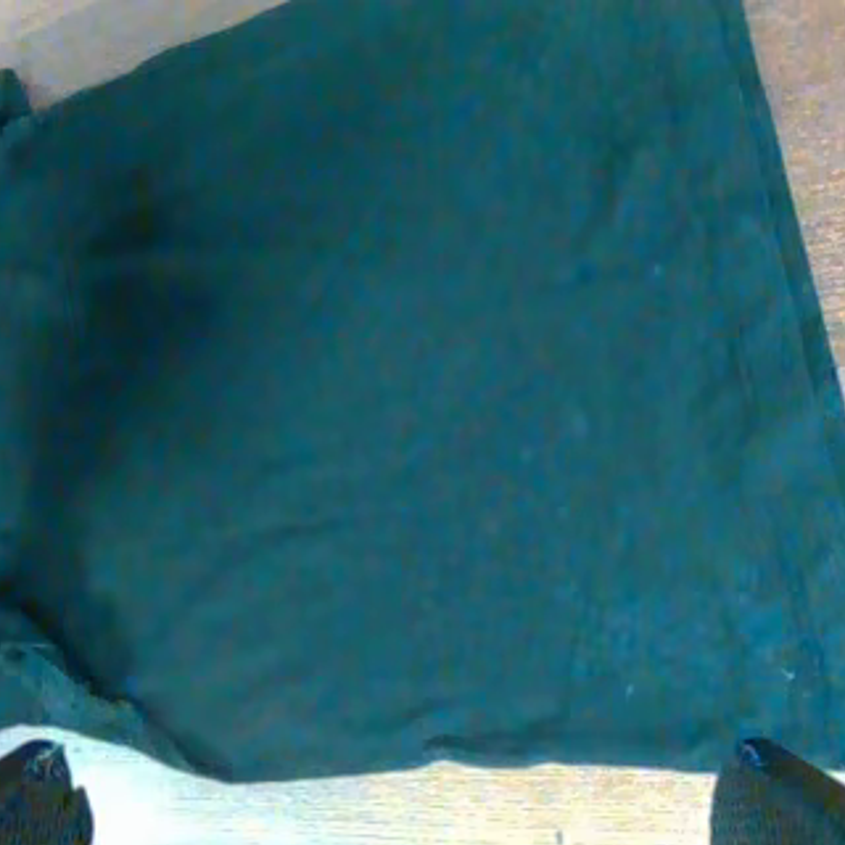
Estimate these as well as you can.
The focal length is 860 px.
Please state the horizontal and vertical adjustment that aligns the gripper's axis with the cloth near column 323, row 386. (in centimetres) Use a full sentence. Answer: The gripper should go 3.5 cm to the left and 5.8 cm down.
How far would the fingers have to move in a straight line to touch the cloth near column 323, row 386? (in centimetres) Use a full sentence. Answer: Measured from the fingertips, the cloth near column 323, row 386 is 31.6 cm away.
